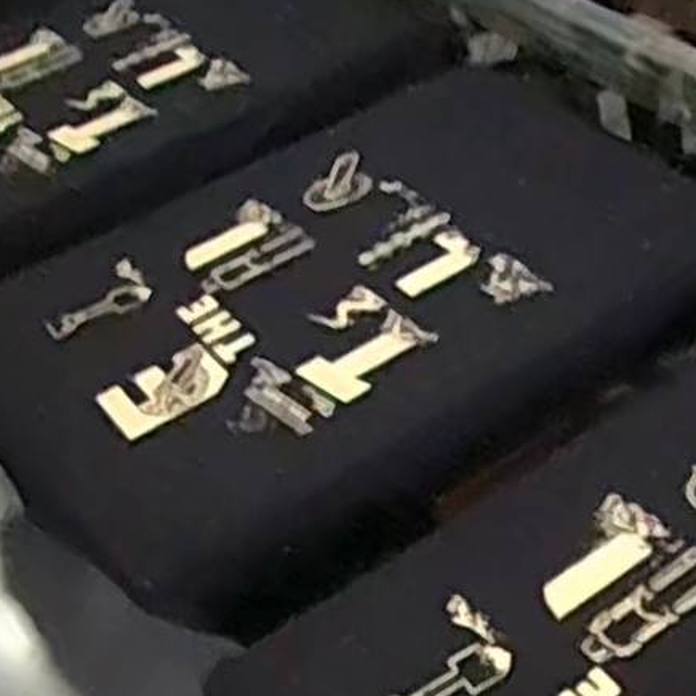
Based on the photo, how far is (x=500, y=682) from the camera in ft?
2.254

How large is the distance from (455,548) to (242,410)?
203 millimetres

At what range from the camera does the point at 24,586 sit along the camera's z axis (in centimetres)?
189.5

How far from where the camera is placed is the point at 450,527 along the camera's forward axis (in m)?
0.782

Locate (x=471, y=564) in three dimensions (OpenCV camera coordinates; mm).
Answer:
(81, 142, 755)

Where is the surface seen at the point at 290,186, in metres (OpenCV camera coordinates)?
(-0.052, -0.147, 1.089)

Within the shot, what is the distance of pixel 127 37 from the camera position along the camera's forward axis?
1.304m

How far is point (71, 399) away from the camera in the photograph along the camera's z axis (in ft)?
3.097

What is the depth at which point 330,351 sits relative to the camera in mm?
923

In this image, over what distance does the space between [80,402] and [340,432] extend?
22.2 centimetres

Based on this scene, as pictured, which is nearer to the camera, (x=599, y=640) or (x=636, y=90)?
(x=599, y=640)

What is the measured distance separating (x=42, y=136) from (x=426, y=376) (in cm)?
53.4

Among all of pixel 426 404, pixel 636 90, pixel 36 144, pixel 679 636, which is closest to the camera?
pixel 679 636

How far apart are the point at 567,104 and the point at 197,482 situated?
547 millimetres

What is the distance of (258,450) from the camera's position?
0.853 m

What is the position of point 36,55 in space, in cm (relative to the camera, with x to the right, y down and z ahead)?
(-33.6, -31.4, 130.7)

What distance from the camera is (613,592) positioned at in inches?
28.28

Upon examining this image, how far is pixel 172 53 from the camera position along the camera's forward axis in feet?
4.145

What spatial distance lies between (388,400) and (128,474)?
0.202m

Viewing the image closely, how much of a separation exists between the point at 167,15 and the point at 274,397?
0.623m

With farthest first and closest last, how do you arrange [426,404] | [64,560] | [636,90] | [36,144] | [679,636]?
[64,560] → [36,144] → [636,90] → [426,404] → [679,636]

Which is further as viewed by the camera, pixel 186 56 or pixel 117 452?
pixel 186 56

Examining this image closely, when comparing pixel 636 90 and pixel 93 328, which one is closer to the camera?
pixel 93 328
